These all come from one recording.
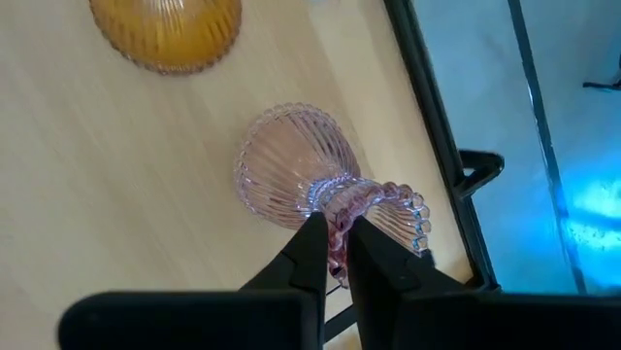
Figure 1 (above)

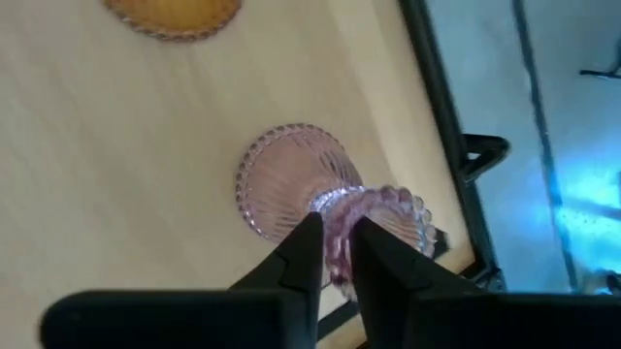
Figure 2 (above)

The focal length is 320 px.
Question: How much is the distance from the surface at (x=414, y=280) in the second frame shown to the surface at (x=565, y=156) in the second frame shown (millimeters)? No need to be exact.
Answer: I'd say 2227 mm.

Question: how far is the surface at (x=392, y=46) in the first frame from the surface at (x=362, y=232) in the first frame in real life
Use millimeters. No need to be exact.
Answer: It's about 323 mm.

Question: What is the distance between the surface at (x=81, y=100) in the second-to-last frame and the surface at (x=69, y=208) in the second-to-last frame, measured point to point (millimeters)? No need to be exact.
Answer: Straight line: 53 mm.

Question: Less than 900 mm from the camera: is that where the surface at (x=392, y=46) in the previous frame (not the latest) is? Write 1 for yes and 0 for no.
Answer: 1

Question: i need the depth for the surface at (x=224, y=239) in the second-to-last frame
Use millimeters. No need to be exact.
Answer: Roughly 181 mm from the viewpoint.

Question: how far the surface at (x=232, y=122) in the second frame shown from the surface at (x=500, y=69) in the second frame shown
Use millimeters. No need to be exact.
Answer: 1684 mm or so.

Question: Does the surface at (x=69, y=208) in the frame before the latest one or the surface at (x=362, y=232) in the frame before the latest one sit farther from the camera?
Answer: That's the surface at (x=69, y=208) in the frame before the latest one.

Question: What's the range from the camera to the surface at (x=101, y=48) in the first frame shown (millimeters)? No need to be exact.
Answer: Roughly 148 mm.

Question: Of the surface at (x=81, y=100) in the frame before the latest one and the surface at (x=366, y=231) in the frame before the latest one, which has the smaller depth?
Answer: The surface at (x=366, y=231) in the frame before the latest one.

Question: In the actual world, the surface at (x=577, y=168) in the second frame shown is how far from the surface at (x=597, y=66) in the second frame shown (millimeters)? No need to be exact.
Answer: Around 564 mm, point to point.

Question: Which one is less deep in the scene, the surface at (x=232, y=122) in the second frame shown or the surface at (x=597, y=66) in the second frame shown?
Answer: That's the surface at (x=232, y=122) in the second frame shown.

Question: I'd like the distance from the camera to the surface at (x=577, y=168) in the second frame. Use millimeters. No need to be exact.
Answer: It's 1827 mm away.

